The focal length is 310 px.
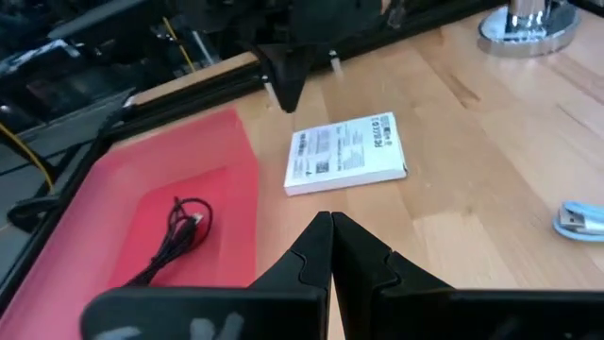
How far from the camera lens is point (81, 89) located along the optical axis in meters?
3.08

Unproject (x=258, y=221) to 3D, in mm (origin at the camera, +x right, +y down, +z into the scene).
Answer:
(-47, 49, 309)

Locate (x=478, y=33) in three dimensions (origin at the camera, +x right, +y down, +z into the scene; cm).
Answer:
(23.5, -18.9, 41.0)

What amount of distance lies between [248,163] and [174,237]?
4.37 inches

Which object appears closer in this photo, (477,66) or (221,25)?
(221,25)

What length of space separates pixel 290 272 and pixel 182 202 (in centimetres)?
29.5

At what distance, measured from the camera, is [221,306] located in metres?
0.04

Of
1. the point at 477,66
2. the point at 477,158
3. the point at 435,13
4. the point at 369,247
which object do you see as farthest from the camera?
the point at 435,13

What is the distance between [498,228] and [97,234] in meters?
0.38

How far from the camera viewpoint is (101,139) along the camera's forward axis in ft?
1.76

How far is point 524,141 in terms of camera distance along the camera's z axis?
26.8cm

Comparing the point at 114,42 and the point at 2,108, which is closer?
the point at 114,42

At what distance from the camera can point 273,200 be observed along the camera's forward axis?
0.32 meters

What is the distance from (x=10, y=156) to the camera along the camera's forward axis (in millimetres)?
3201

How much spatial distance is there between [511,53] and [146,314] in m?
0.43

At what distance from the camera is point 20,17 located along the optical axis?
2.32m

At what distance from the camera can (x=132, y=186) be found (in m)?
0.39

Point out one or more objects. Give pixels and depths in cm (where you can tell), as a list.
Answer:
- white printed packet (344, 154): 31.9 cm
- black cable (179, 231)
